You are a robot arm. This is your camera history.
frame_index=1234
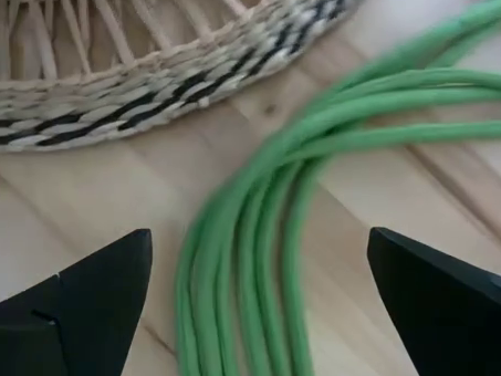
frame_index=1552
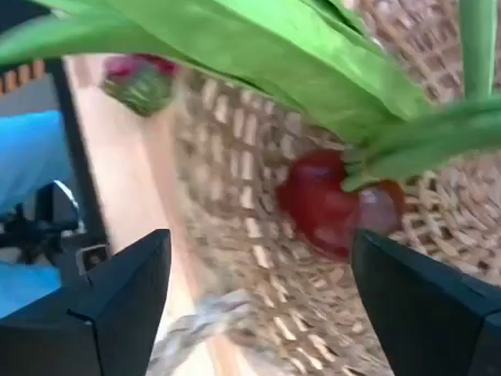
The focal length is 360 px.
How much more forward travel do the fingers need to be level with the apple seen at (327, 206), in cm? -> 14.3 centimeters.
